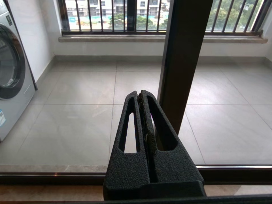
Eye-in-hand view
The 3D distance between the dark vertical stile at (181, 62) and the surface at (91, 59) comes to 187.2 centimeters.
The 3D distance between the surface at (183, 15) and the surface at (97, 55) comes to 192.4 centimeters.
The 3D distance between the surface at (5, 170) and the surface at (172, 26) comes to 119.6 centimeters.
